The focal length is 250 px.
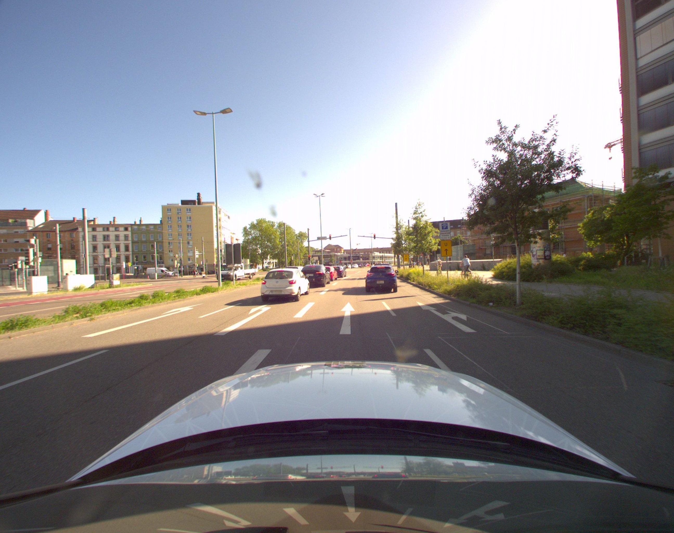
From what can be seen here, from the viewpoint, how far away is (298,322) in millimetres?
6963

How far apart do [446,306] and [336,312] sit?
396 cm

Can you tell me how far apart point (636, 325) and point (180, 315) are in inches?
424

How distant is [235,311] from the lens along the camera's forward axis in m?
8.89

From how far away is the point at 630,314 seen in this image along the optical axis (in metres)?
4.44

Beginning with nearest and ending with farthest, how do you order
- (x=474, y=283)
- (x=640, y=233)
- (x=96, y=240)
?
(x=474, y=283)
(x=640, y=233)
(x=96, y=240)

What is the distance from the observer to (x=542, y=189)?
20.9 feet

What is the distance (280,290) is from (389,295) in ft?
17.7

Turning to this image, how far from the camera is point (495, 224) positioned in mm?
7845

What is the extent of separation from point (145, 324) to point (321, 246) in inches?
1570

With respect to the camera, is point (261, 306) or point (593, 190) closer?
point (261, 306)

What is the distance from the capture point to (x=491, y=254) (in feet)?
166

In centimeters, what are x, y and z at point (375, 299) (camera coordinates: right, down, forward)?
(149, 151, 1120)

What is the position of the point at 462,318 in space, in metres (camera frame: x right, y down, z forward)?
(3.37, 1.47, 7.01)

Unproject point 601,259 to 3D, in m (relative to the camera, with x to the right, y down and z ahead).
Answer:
(23.95, -0.55, 23.28)

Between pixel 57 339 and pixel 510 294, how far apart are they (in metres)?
12.9

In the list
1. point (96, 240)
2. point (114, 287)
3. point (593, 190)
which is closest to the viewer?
point (114, 287)

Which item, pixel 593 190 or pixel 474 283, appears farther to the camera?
pixel 593 190

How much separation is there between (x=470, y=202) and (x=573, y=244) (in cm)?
4295

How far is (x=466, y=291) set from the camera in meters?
10.1

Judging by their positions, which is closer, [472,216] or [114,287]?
[472,216]

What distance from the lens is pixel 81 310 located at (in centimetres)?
916

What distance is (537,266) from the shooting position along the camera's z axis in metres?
15.0
